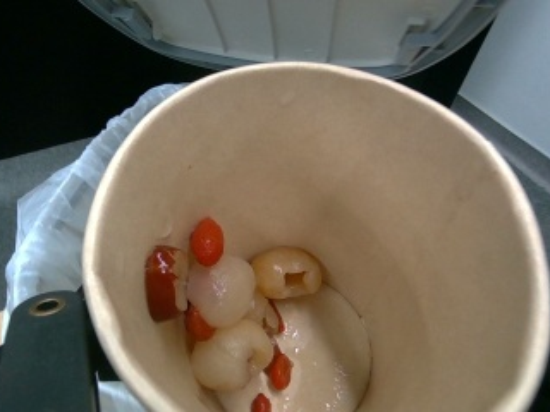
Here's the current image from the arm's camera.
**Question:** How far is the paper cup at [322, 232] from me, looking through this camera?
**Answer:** 15.4 cm

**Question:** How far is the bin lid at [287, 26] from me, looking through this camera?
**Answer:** 20.4 cm

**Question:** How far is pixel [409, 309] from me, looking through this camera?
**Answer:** 10.9 cm

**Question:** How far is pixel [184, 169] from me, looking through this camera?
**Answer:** 9.5 cm

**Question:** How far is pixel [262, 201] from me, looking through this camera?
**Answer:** 14.1 cm

